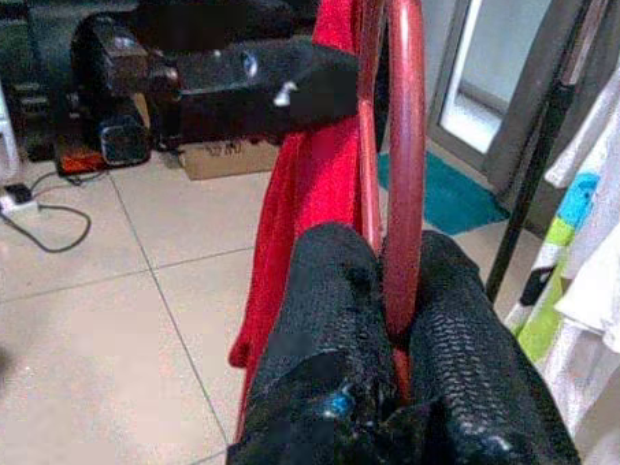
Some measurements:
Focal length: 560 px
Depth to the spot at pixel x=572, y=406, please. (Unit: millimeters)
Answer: About 698 mm from the camera.
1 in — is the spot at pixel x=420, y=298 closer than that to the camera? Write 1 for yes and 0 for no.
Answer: 0
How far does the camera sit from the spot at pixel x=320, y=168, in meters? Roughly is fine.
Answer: Looks like 0.17 m.
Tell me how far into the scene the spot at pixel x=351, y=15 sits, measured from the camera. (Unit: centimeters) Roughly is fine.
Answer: That's 18 cm.
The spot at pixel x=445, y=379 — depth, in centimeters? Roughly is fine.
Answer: I'd estimate 6 cm.
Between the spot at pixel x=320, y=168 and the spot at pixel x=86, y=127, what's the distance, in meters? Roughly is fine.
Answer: Looks like 0.07 m.
